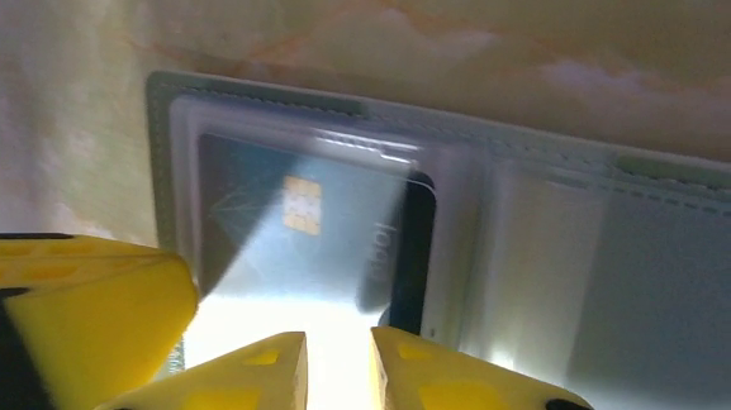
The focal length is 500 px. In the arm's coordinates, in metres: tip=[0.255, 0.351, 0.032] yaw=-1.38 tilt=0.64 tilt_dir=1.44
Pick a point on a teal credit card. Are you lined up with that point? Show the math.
Teal credit card: pixel (300, 223)
Going straight down, the gripper lands at: (355, 337)
Error right in the picture: about -0.011 m
Error up in the picture: about 0.022 m
Picture right, in the arm's axes = (cos(yaw), sin(yaw)) = (cos(-1.38), sin(-1.38)) = (0.190, -0.982)
Picture up, in the arm's axes = (-sin(yaw), cos(yaw)) = (0.982, 0.190)
Move = error right * picture right + error up * picture up = -0.011 * (0.190, -0.982) + 0.022 * (0.982, 0.190) = (0.020, 0.015) m
Goal = tip + move = (0.255, 0.351) + (0.020, 0.015) = (0.275, 0.366) m
Length of the move = sqrt(0.020^2 + 0.015^2) = 0.025 m
Lined up (within 0.02 m)? 0.025 >= 0.02, so no
